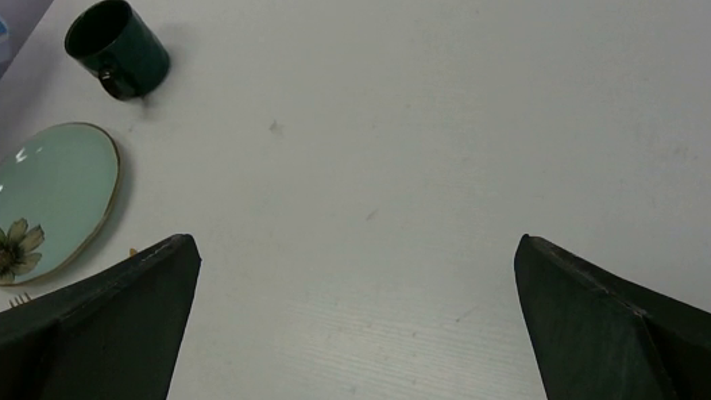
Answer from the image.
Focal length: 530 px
camera range to the mug seen at [136, 75] - 24.0 in
est. length of the mug seen at [136, 75] - 4.6 in
object width the mug seen at [136, 75] - 3.1 in
